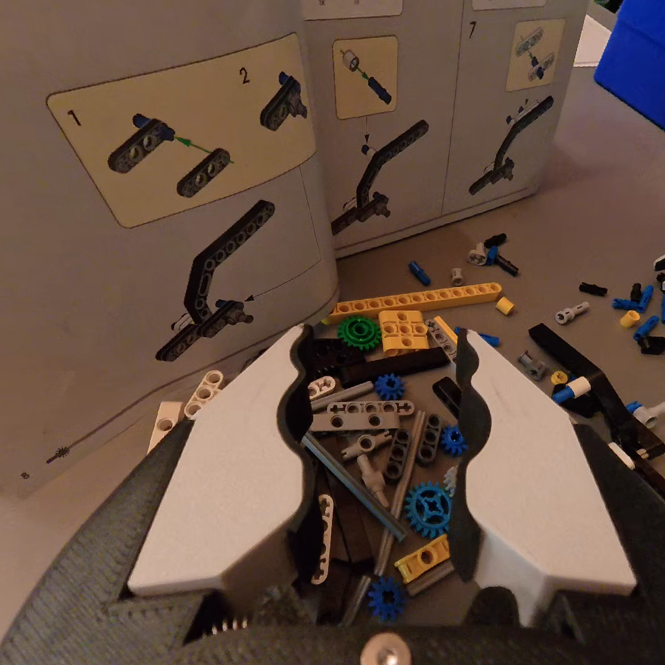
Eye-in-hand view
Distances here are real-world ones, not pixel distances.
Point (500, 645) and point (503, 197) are 0.290m apart.
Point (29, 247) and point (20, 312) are 0.021m apart.
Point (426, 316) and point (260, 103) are 0.124m apart.
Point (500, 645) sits 0.045m from the camera.
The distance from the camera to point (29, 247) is 0.140m.
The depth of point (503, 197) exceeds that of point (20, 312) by 0.139m.
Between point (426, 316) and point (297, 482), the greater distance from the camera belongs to point (426, 316).
